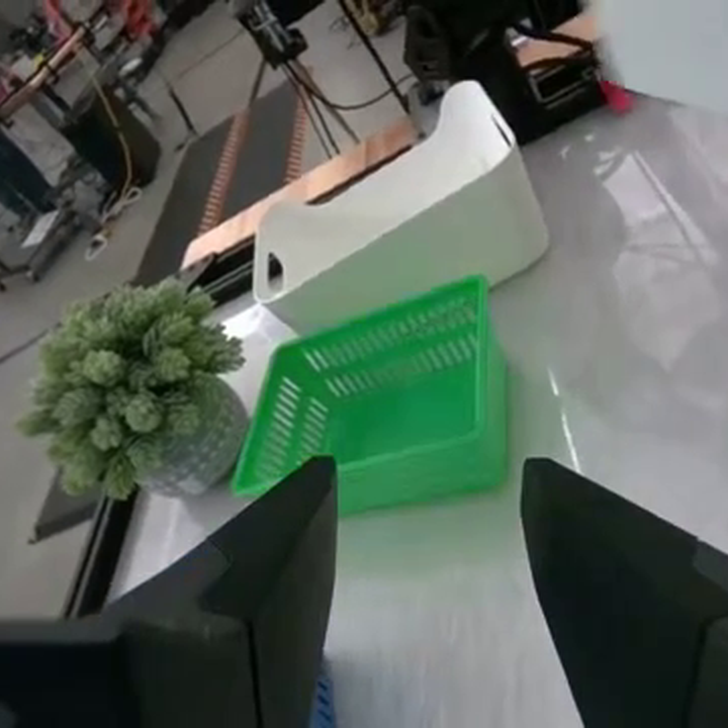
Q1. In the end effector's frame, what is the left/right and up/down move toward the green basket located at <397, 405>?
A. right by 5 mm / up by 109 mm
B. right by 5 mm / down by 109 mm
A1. B.

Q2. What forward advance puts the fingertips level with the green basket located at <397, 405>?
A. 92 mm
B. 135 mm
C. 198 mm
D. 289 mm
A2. D.

